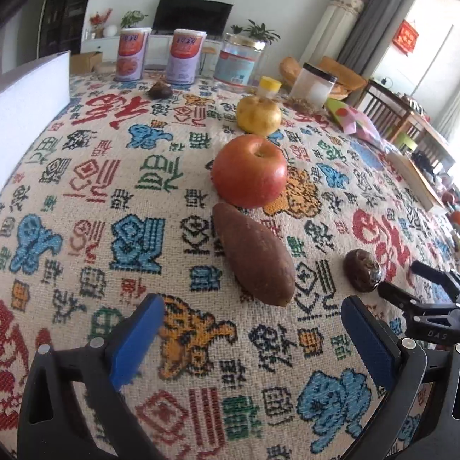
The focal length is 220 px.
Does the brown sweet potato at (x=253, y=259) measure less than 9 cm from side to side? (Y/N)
Y

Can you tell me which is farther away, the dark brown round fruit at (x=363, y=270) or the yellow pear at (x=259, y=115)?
the yellow pear

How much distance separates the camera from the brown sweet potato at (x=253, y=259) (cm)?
around 13.4 cm

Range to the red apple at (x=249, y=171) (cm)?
around 16.8 cm

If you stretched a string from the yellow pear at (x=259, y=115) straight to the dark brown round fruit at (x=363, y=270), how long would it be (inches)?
around 8.9 in

